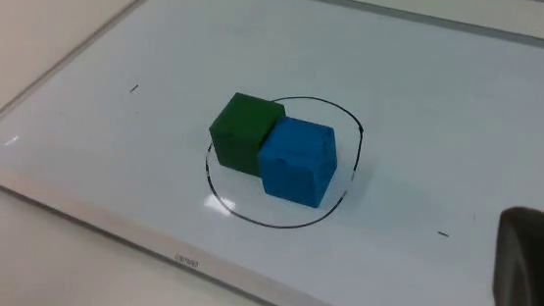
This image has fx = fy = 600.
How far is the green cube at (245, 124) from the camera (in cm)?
53.5
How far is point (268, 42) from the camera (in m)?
0.682
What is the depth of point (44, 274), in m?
0.476
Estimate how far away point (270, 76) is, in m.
0.636
